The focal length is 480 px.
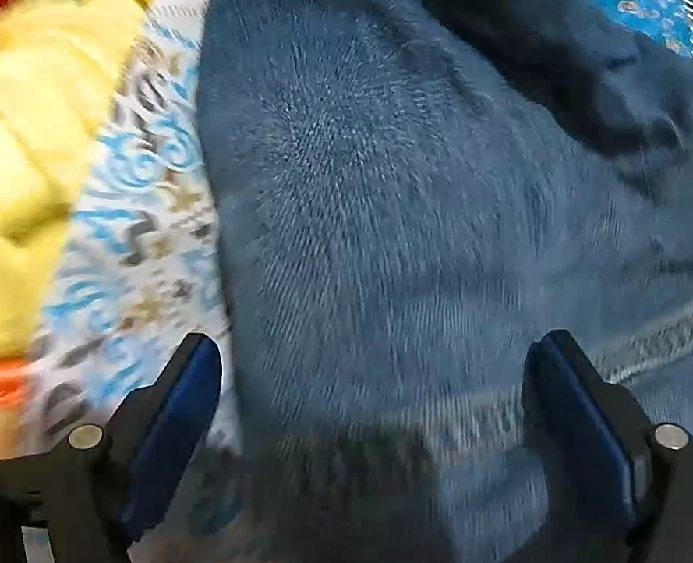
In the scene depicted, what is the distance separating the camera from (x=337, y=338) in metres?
0.109

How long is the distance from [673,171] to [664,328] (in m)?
0.055

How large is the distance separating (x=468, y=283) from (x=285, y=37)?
0.329 ft

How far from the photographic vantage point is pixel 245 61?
5.65 inches

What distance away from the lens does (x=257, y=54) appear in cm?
14.3

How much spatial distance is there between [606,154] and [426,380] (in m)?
0.095

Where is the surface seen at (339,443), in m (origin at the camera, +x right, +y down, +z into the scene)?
(-0.002, 0.036, 0.101)

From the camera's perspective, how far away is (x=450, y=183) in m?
0.121

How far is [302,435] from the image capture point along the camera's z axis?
10.2cm

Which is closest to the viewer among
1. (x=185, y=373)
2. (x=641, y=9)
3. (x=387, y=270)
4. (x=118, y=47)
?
(x=185, y=373)

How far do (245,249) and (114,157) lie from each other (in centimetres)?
5.8

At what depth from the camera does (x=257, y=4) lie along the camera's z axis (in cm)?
14.7

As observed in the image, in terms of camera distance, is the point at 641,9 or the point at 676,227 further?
the point at 641,9

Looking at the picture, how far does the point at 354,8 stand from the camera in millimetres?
142

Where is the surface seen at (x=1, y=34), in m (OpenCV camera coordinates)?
(-0.161, -0.103, 0.154)

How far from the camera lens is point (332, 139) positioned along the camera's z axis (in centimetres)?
12.8

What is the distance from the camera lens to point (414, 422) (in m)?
0.101

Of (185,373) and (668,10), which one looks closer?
(185,373)

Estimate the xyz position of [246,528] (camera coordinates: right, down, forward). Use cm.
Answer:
(-2.3, 5.8, 9.9)

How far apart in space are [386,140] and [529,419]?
0.266ft

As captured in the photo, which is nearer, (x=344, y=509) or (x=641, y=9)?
(x=344, y=509)

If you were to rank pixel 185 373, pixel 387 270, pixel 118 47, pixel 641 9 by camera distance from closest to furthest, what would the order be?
pixel 185 373, pixel 387 270, pixel 118 47, pixel 641 9

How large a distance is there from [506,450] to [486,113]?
0.095 m
